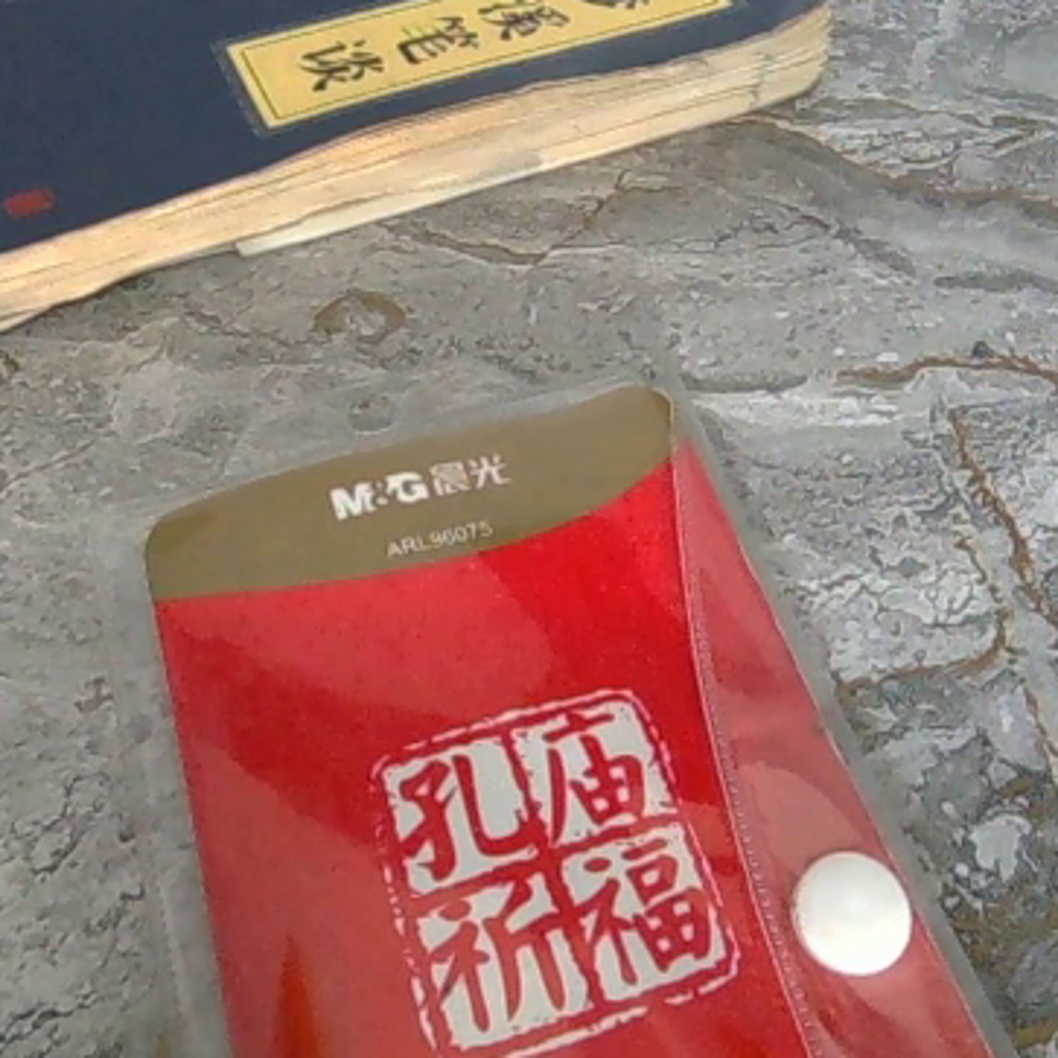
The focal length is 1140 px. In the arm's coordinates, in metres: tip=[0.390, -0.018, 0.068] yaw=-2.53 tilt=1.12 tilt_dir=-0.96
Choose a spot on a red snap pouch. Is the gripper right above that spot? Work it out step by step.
Red snap pouch: pixel (563, 832)
Going straight down, the gripper lands at: (517, 947)
Error right in the image ≈ 0.005 m
Error up in the image ≈ 0.012 m
Image right, in the arm's axes = (cos(yaw), sin(yaw)) = (cos(-2.53), sin(-2.53)) = (-0.819, -0.574)
Image up, in the arm's axes = (-sin(yaw), cos(yaw)) = (0.574, -0.819)
Move = error right · image right + error up · image up = 0.005 · (-0.819, -0.574) + 0.012 · (0.574, -0.819) = (0.003, -0.013) m
Goal = tip + move = (0.390, -0.018) + (0.003, -0.013) = (0.393, -0.031) m
Distance to move = √(0.003² + (-0.013)²) = 0.013 m
Lined up (within 0.02 m)? 0.013 < 0.02, so yes
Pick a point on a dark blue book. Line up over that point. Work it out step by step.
Dark blue book: pixel (243, 16)
Going straight down, the gripper lands at: (517, 947)
Error right in the image ≈ -0.051 m
Error up in the image ≈ 0.163 m
Image right, in the arm's axes = (cos(yaw), sin(yaw)) = (cos(-2.53), sin(-2.53)) = (-0.819, -0.574)
Image up, in the arm's axes = (-sin(yaw), cos(yaw)) = (0.574, -0.819)
Move = error right · image right + error up · image up = -0.051 · (-0.819, -0.574) + 0.163 · (0.574, -0.819) = (0.135, -0.104) m
Goal = tip + move = (0.390, -0.018) + (0.135, -0.104) = (0.525, -0.122) m
Distance to move = √(0.135² + (-0.104)²) = 0.170 m
Lined up already (within 0.02 m)? 0.170 ≥ 0.02, so no
